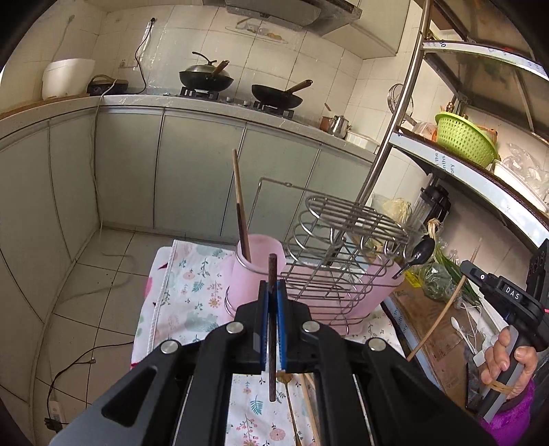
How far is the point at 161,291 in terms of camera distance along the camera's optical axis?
1.052 feet

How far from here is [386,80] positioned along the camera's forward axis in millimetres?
966

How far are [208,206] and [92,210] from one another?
27.25 inches

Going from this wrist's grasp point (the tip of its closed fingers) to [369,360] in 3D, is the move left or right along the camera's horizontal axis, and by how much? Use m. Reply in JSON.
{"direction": "right", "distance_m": 0.035}

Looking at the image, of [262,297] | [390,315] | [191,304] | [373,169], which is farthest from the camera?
[373,169]

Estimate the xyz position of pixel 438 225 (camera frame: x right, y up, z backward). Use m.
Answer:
(0.530, 0.027, -0.524)

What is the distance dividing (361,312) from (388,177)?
3.100 ft

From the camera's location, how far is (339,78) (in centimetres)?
123.7

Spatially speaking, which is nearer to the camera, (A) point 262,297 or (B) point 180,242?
(A) point 262,297

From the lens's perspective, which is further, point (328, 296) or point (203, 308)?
point (328, 296)

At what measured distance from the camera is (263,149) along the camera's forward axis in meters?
0.958

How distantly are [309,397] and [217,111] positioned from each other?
1.005 metres

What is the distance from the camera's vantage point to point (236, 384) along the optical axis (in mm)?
245

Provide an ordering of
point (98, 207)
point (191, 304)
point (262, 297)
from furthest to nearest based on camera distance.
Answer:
point (98, 207)
point (191, 304)
point (262, 297)

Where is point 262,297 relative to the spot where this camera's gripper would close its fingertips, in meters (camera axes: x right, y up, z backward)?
(-0.005, 0.003, 0.028)

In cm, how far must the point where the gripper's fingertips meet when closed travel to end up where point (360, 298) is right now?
25.5

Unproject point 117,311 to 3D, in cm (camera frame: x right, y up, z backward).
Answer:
(-64.5, -32.3, -66.0)

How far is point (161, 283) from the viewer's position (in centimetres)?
33.8

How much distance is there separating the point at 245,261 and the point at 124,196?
3.430ft

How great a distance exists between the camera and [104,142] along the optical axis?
0.714 metres

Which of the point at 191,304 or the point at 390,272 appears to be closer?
the point at 390,272

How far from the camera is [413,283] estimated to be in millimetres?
550

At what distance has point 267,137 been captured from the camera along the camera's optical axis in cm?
92.5

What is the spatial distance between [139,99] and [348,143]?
1070 millimetres

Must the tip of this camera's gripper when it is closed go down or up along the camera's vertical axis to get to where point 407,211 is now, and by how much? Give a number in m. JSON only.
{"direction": "up", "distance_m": 0.107}

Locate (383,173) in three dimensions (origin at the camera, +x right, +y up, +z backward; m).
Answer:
(0.626, 0.343, -1.048)

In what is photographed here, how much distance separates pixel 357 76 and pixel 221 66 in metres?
1.175
